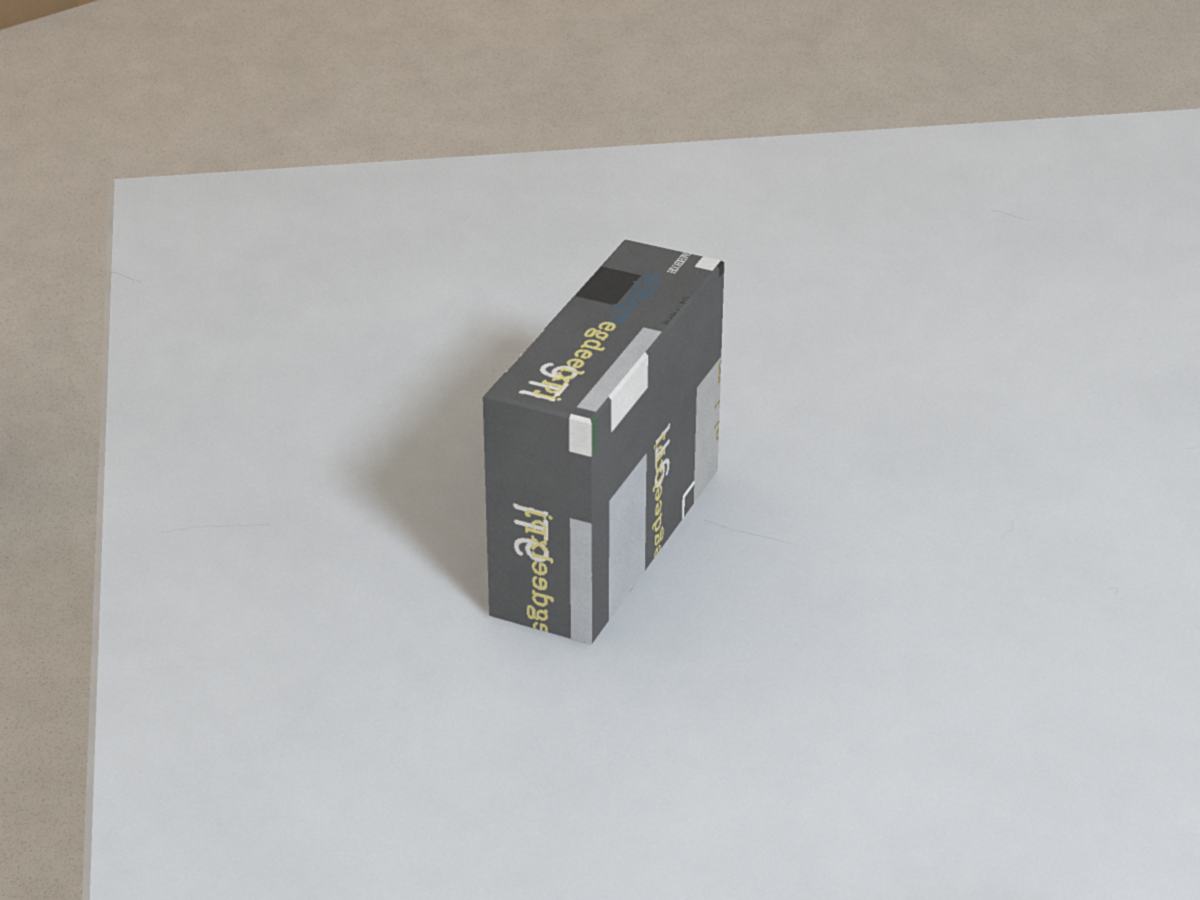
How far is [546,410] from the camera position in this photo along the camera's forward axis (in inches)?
23.58

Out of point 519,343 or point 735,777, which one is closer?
point 735,777

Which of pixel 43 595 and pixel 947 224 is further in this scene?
pixel 43 595

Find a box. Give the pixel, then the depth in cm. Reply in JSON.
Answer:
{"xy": [602, 439], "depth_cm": 60.4}

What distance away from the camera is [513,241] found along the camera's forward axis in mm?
806

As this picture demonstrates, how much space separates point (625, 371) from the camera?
61.3 centimetres

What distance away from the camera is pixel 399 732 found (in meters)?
0.605

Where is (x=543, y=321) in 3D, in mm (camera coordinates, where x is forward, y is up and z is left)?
(764, 39, 17)

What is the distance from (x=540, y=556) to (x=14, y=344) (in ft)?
5.599

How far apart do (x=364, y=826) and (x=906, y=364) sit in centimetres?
24.8

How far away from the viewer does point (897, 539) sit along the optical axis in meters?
0.671

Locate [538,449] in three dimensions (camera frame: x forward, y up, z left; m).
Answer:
(0.606, 0.000, 0.015)

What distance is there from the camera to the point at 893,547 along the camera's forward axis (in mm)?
668

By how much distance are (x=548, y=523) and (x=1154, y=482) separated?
0.183m

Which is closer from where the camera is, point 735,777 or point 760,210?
point 735,777

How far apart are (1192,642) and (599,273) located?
0.586 ft

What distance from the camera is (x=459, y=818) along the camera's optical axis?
22.82 inches

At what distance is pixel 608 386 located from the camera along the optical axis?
1.991ft
